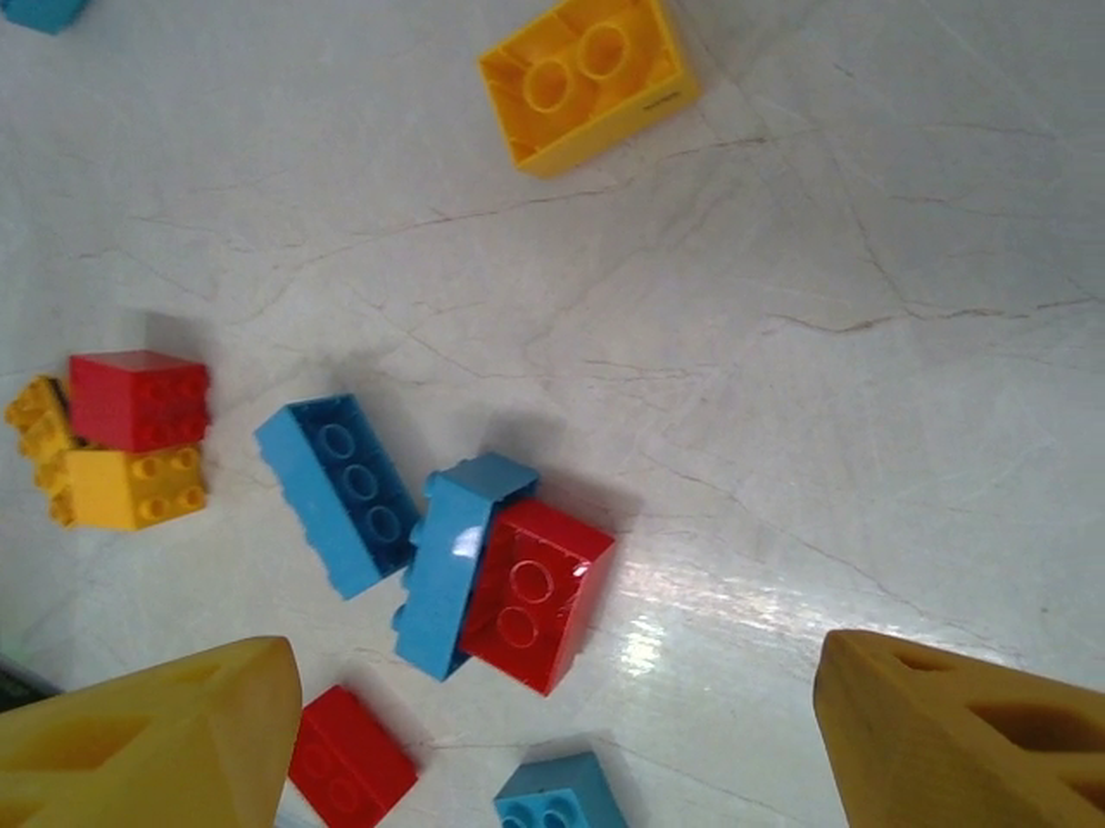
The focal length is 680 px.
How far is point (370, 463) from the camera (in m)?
0.234
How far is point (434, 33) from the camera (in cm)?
20.7
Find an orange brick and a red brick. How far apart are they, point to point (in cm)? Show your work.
Orange brick: pixel (589, 78), depth ≈ 16.9 cm
Red brick: pixel (532, 590), depth ≈ 19.8 cm
Offset in the image plane ≈ 13.6 cm
Depth offset = 19.8 - 16.9 = 2.9 cm
Total distance = √(offset in the image plane² + depth offset²) = √(13.6² + 2.9²) = 13.9 cm
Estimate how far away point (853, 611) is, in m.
0.180
